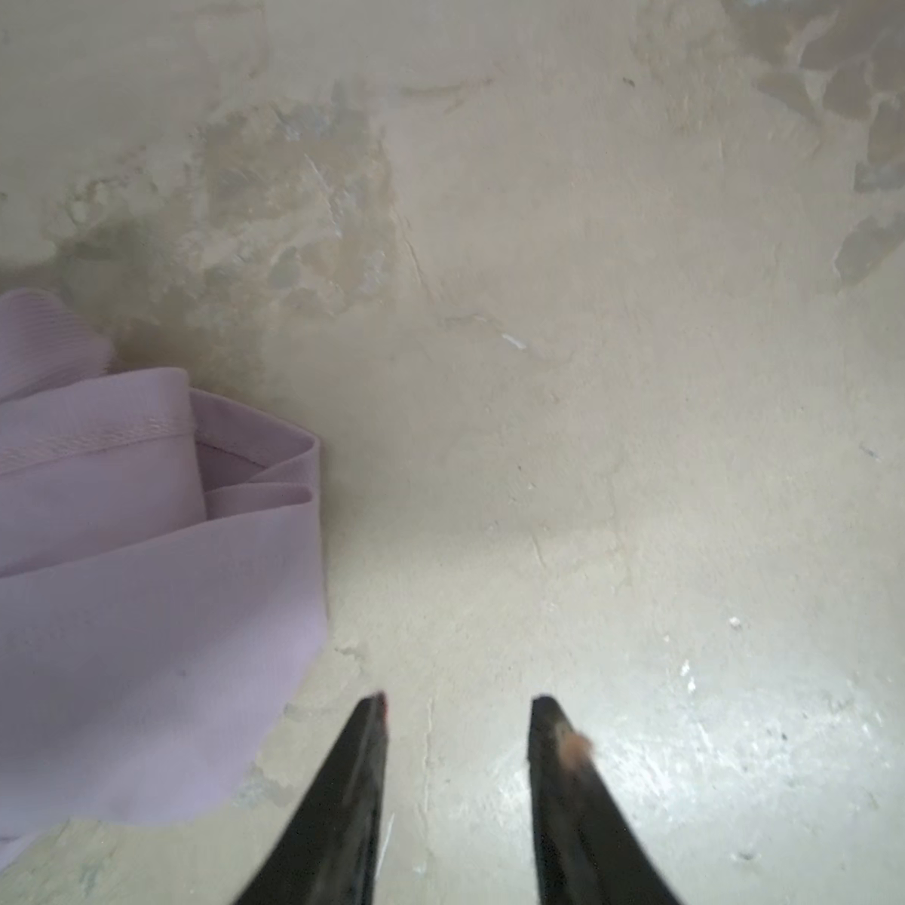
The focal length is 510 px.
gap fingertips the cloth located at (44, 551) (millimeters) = 113
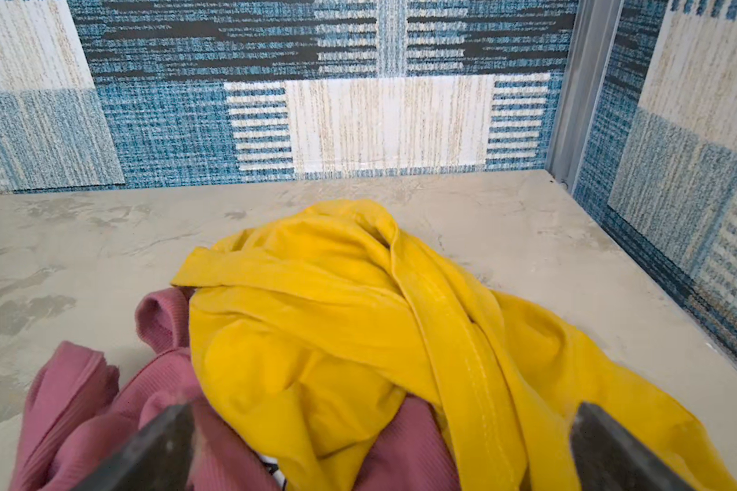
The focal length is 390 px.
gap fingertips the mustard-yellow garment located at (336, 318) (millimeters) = 80
